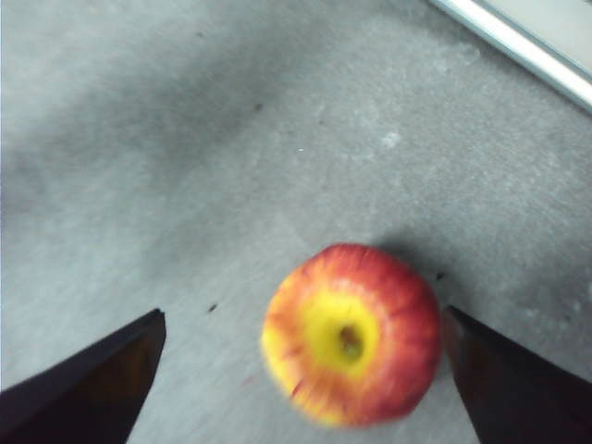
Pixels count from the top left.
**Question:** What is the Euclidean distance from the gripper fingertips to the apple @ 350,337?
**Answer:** 37 millimetres

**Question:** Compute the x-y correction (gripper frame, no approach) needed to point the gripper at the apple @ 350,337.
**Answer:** 16 millimetres right, then 23 millimetres down

